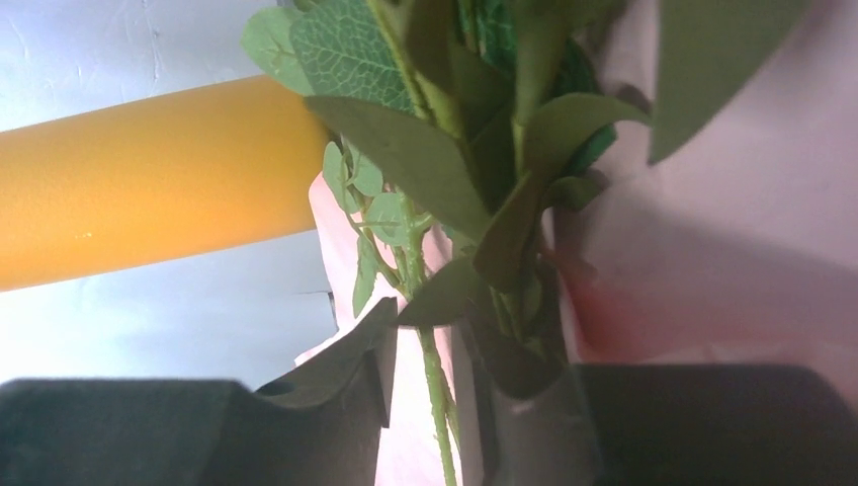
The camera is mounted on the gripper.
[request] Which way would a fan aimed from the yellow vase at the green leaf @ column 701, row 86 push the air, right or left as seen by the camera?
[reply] right
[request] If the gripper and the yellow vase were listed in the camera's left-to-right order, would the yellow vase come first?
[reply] yes
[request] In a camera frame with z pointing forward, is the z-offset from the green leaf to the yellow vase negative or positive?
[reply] positive
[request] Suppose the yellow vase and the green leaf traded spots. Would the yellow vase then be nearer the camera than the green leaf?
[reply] yes
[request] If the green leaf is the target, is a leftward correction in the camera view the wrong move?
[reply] yes
